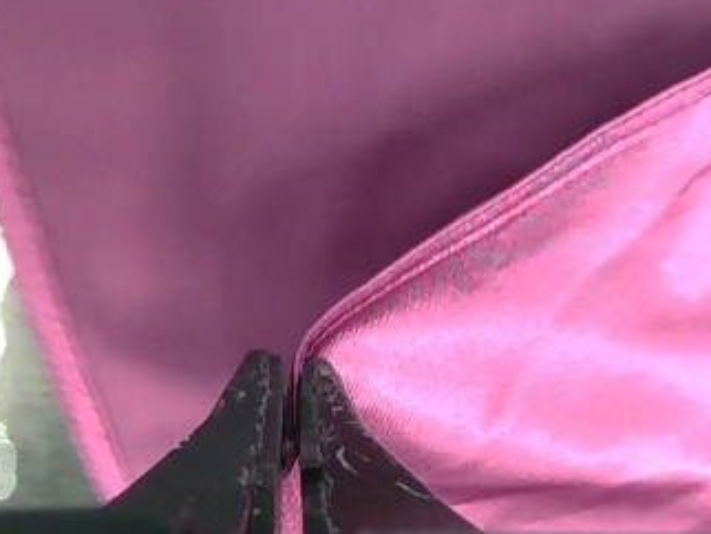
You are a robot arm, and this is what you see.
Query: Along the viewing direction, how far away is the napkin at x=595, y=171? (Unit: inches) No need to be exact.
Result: 7 inches
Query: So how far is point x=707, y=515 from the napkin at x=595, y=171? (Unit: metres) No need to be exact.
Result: 0.10 metres
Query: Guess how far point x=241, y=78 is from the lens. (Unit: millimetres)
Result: 162 millimetres
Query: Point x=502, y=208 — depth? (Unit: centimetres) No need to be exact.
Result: 18 centimetres
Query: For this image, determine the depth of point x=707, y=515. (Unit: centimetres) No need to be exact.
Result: 22 centimetres
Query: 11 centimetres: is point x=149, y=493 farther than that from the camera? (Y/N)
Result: N
